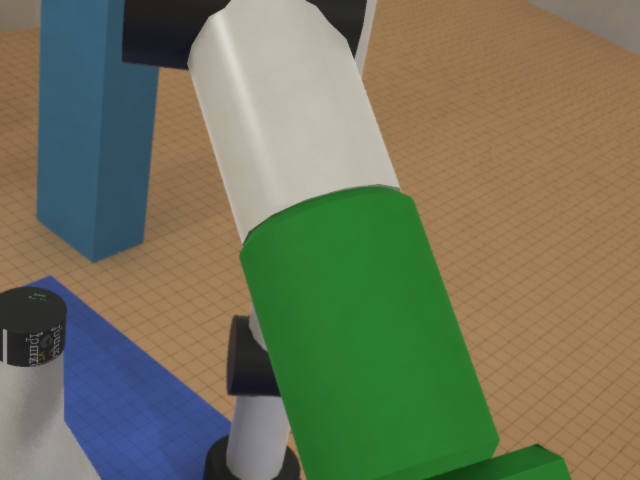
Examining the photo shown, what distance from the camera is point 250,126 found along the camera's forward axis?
0.226 m

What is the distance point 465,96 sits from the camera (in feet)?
10.058

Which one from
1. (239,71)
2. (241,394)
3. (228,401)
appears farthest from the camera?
(228,401)

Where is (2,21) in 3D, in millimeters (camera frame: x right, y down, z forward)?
(-918, -632, 2858)

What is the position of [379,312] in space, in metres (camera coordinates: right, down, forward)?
(0.013, 0.015, 0.209)

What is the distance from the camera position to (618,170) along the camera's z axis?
2.811 metres

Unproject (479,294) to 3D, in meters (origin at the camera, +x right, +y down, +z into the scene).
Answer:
(0.349, 0.119, 2.162)

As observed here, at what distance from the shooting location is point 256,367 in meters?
0.627

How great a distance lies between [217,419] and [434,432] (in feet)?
1.974

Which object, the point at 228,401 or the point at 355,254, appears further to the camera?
the point at 228,401

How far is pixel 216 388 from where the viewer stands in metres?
1.766

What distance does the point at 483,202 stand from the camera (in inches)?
99.01

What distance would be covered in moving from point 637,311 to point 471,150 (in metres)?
0.737

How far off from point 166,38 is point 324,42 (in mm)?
38

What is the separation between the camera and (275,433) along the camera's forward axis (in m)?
0.668

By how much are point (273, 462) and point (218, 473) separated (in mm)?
40

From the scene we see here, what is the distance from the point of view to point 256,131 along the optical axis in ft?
0.738

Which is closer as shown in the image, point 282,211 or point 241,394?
point 282,211

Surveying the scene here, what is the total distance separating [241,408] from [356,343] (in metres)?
0.470

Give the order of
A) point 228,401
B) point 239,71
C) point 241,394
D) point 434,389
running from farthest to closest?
point 228,401 → point 241,394 → point 239,71 → point 434,389

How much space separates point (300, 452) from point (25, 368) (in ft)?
0.674

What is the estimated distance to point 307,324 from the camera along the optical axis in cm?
21.1
